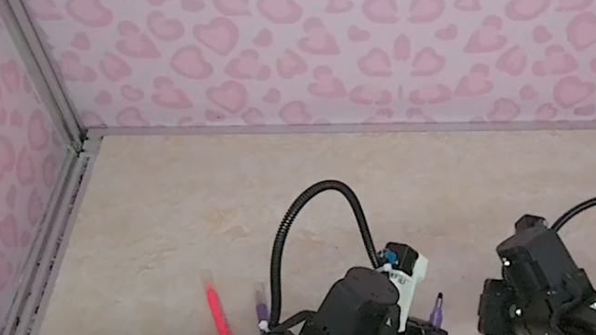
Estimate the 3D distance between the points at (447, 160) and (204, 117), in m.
0.450
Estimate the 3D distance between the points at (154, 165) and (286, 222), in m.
0.625
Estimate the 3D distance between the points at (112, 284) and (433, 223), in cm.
50.4
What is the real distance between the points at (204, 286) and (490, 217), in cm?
46.1
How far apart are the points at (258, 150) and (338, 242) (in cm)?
25.6
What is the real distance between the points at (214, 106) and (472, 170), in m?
0.474
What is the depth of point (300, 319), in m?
0.662
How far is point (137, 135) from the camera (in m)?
1.237
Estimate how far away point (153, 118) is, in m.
1.249
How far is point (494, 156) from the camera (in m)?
1.198
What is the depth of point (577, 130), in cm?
124.4
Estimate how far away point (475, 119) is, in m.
1.259
